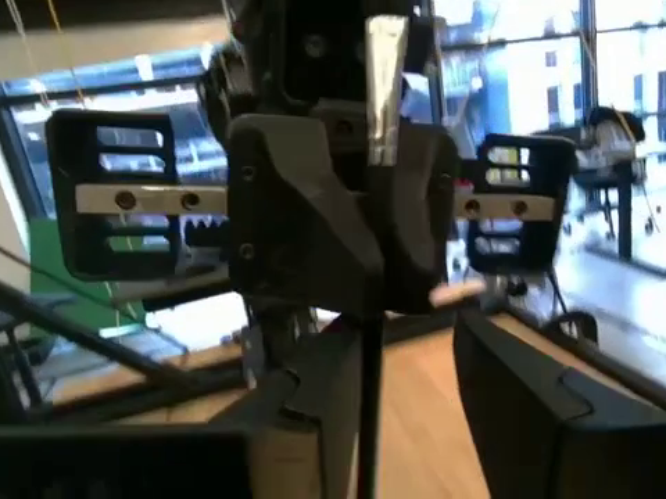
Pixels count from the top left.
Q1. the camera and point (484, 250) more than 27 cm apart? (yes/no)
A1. No.

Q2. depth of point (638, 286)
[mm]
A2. About 2688 mm.

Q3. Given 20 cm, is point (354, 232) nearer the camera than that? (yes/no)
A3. Yes.

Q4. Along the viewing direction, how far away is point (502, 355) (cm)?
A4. Depth: 7.7 cm.

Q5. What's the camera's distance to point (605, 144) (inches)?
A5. Roughly 116.5 in.

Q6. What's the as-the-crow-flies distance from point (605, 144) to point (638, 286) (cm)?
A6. Roughly 101.0 cm in a straight line.

